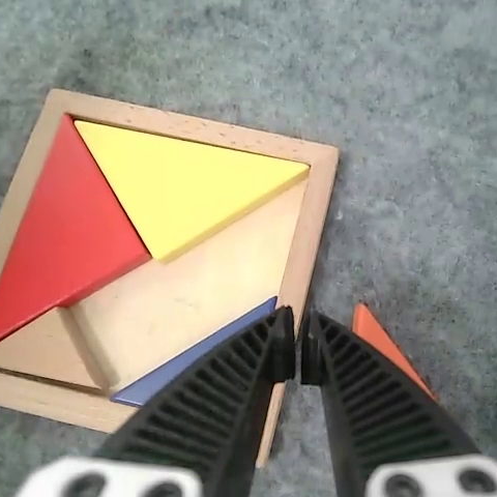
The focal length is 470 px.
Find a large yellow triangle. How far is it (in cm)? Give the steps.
Pixel: (180, 191)
Edges: (169, 260), (192, 142)
Size in the image = sqrt((192 - 169)^2 + (260 - 142)^2) = 120 px
Real size ≈ 4.8 cm
Distance from the camera = focal length * real size / size in the image = 470 * 4.8 / 120 = 18.8 cm
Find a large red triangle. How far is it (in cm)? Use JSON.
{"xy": [77, 240], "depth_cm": 17.9}
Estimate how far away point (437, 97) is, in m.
0.206
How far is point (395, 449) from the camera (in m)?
0.082
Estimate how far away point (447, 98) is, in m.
0.206
